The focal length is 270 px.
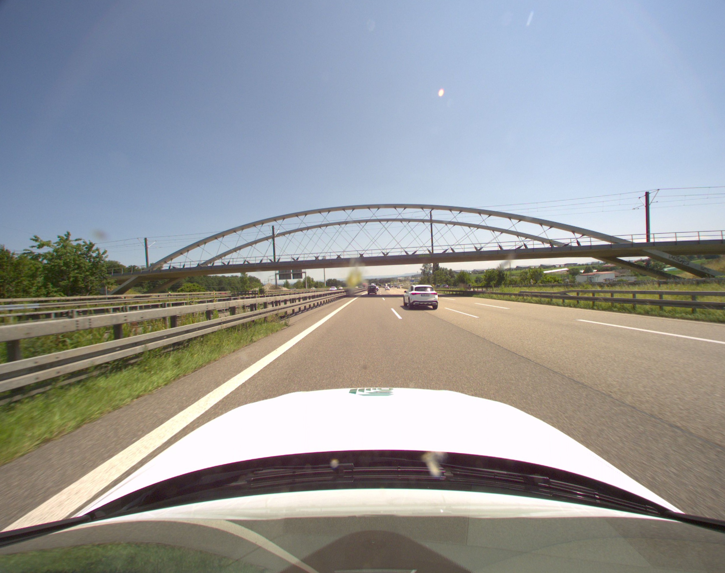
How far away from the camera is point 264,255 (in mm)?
46701

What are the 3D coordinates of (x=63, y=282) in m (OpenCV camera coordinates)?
(-26.44, -0.23, 23.56)

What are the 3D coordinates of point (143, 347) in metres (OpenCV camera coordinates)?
(-3.80, 1.06, 4.62)

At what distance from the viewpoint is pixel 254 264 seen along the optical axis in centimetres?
4606

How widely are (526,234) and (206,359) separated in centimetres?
5151

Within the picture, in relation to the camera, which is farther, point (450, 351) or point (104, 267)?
point (104, 267)

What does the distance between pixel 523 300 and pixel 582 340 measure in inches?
747

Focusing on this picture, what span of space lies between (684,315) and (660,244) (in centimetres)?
3222

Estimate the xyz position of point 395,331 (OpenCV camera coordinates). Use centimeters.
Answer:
(95, 155, 911)

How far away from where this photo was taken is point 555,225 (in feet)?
120

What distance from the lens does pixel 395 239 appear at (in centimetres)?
4166

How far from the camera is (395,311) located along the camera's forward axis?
645 inches

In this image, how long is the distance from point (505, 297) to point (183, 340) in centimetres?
2819

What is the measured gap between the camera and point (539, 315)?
1350 centimetres

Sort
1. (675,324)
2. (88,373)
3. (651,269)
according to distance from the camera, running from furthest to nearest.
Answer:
(651,269) > (675,324) > (88,373)

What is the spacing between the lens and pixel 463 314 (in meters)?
14.5

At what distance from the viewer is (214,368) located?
5.20 meters

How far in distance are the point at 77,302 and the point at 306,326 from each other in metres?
22.8

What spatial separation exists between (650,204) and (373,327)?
49.5 metres

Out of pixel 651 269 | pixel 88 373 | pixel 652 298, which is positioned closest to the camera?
pixel 88 373

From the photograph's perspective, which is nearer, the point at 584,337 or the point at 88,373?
the point at 88,373

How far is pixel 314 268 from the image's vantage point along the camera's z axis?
181 feet

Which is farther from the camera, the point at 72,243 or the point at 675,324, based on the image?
the point at 72,243
